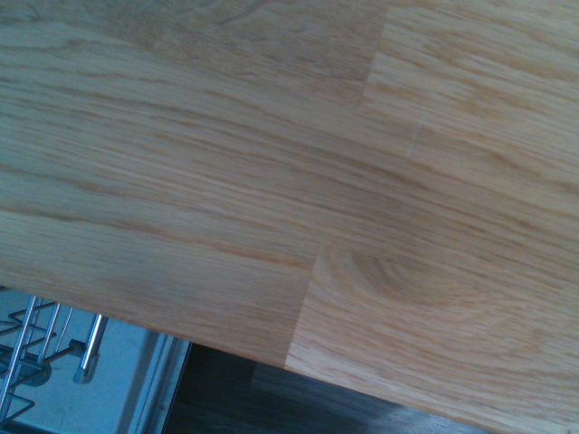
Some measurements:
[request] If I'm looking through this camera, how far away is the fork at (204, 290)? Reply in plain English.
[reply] I don't see a fork.
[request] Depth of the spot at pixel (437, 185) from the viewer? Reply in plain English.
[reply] The distance from the camera to the spot at pixel (437, 185) is 22.1 cm.
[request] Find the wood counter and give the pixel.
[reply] (298, 172)
